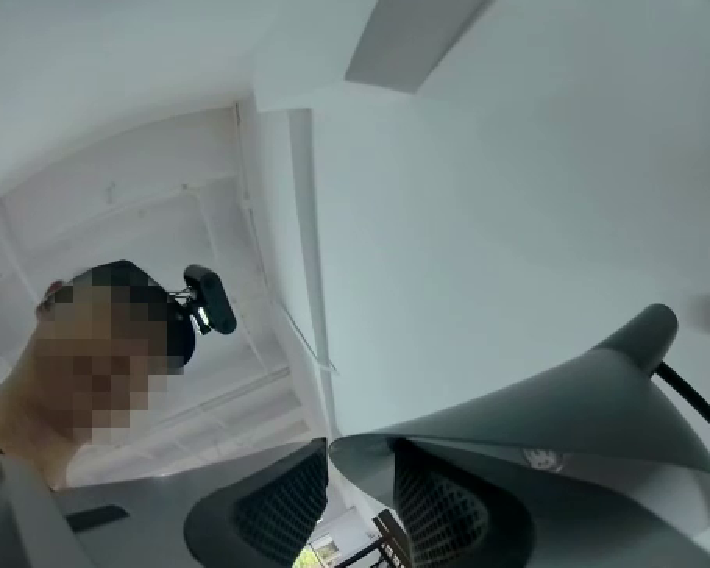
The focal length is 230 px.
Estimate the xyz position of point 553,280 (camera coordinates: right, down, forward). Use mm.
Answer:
(255, -14, 253)

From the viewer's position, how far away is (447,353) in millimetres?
463

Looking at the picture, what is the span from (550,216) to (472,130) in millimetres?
161

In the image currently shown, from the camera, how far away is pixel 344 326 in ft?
3.076

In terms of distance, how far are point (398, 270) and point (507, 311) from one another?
0.861 ft

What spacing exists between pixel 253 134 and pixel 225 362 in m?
2.224

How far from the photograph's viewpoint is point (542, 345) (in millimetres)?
279

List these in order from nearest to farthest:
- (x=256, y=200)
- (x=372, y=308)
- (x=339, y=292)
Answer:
(x=372, y=308) < (x=339, y=292) < (x=256, y=200)

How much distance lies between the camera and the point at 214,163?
4.288ft

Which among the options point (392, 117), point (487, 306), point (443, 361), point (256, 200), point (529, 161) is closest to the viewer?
point (529, 161)

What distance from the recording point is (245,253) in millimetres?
1766

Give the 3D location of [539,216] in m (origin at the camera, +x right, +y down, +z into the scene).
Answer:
(0.228, -0.093, 0.252)

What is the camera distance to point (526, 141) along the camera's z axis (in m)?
0.236

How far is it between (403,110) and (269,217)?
101.8 cm

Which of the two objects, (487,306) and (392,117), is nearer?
(487,306)

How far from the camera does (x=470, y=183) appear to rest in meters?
0.326

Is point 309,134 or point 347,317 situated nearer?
point 309,134

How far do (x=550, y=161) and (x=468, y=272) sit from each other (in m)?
0.204

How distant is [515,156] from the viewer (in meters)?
0.255

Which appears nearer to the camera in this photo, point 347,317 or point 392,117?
point 392,117

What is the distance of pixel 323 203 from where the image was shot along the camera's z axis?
769 mm

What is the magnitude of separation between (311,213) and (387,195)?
1.360ft

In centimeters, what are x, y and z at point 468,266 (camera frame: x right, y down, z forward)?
(18.7, -3.3, 37.0)
